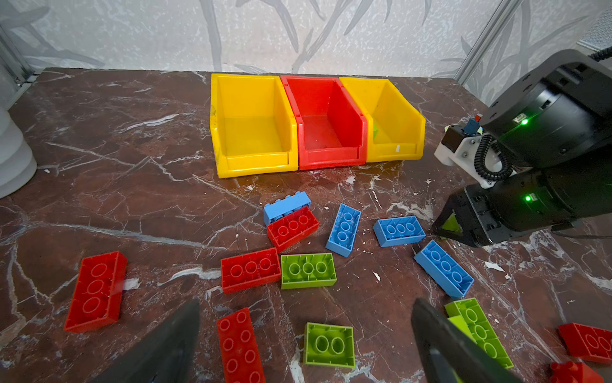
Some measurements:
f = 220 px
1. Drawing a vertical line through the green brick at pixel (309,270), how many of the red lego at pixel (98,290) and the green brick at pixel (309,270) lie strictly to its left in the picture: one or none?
one
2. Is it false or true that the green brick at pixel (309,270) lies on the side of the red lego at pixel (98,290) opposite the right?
false
